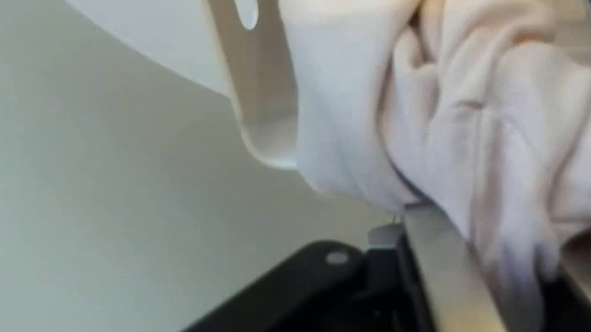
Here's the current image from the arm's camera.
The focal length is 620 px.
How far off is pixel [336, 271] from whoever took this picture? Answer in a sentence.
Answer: The camera sees pixel [336, 271] at a depth of 11.3 cm.
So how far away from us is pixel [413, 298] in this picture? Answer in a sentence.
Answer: The distance from the camera to pixel [413, 298] is 10.5 cm.
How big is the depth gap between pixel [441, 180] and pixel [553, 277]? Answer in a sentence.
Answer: Relative to the camera, pixel [441, 180] is deeper than pixel [553, 277] by 2.7 cm.
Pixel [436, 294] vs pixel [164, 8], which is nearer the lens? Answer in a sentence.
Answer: Of pixel [436, 294] and pixel [164, 8], the one in front from the camera's view is pixel [436, 294].
